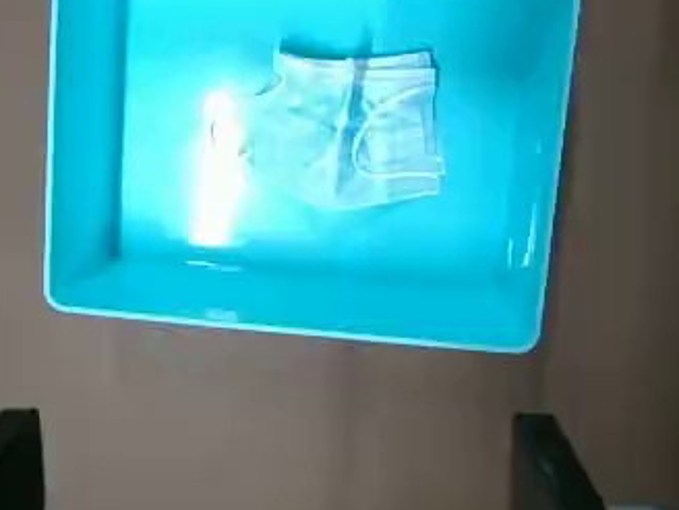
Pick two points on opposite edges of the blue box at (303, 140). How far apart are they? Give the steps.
True size ≈ 32.5 cm
Endpoints: (48, 121), (560, 161)
Apparent size = sqrt((560 - 48)^2 + (161 - 121)^2) = 514 px
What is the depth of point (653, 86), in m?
0.580
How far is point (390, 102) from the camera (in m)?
0.584
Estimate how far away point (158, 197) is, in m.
0.612
